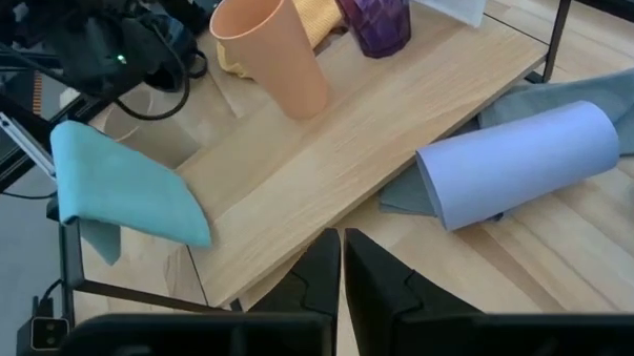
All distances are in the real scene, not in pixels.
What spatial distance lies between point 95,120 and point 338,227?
0.59m

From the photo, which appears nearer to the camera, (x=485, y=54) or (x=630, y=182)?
(x=630, y=182)

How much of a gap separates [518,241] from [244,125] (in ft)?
1.05

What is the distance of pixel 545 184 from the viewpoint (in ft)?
0.86

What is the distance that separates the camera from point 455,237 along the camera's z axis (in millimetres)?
314

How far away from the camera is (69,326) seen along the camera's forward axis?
0.44 meters

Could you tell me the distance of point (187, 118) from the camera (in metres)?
0.56

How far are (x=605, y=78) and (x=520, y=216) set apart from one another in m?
0.13

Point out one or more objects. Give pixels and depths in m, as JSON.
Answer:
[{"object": "lavender cup", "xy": [520, 159], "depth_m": 0.258}]

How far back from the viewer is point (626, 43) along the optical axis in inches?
13.15

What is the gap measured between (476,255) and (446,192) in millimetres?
81

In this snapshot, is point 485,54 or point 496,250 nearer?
point 496,250

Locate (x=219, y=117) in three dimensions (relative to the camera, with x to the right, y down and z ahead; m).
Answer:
(-0.150, -0.093, 0.526)

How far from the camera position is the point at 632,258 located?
0.26 m

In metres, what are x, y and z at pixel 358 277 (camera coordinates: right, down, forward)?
(0.010, 0.025, 0.085)

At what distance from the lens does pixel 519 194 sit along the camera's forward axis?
26.4 cm

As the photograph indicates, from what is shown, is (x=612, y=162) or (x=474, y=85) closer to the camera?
(x=612, y=162)

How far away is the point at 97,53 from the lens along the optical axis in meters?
0.33
